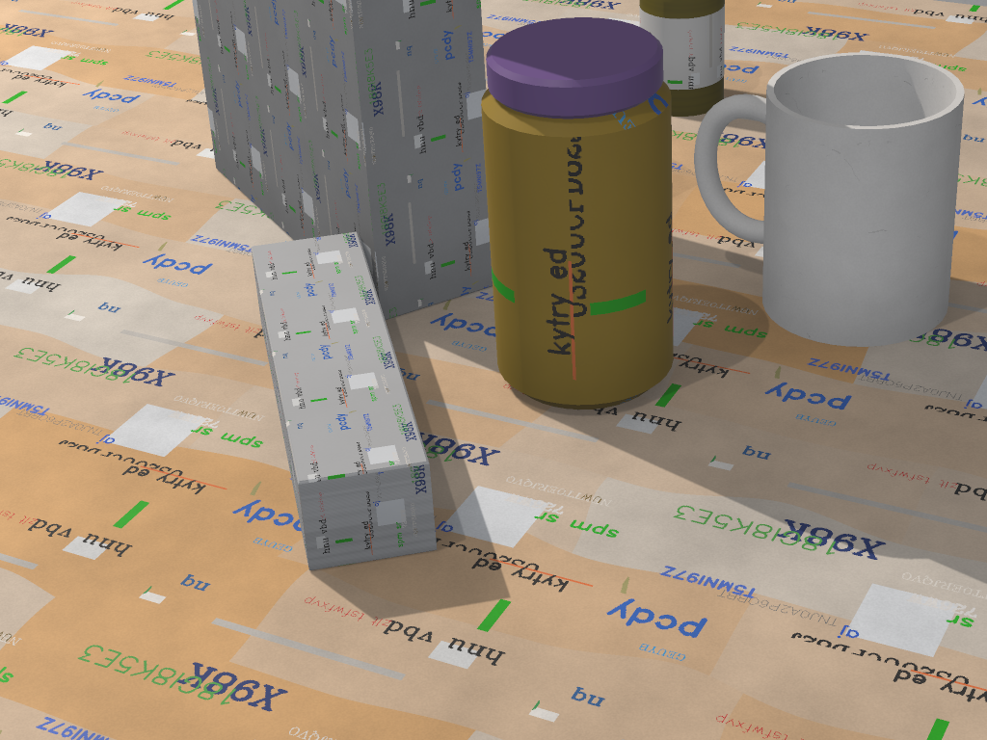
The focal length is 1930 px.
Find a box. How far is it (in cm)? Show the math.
Location: (342, 405)
Edge pixels: (279, 410), (405, 386)
Size in pixels = √((405 − 279)² + (410 − 386)²) = 128 px
True size ≈ 4.7 cm
Depth = focal length × true size / size in pixels = 1930 × 4.7 / 128 = 70.9 cm
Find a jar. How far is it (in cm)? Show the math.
Location: (579, 210)
Edge pixels: (575, 17), (578, 408)
Size in pixels = √((578 − 575)² + (408 − 17)²) = 391 px
True size ≈ 15.1 cm
Depth = focal length × true size / size in pixels = 1930 × 15.1 / 391 = 74.5 cm
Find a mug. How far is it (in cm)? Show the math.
Location: (849, 194)
Edge pixels: (812, 339), (834, 54)
Size in pixels = √((834 − 812)² + (339 − 54)²) = 286 px
True size ≈ 12.0 cm
Depth = focal length × true size / size in pixels = 1930 × 12.0 / 286 = 81.0 cm
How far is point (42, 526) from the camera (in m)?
0.714
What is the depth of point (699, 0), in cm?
96.7
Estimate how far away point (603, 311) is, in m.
0.733
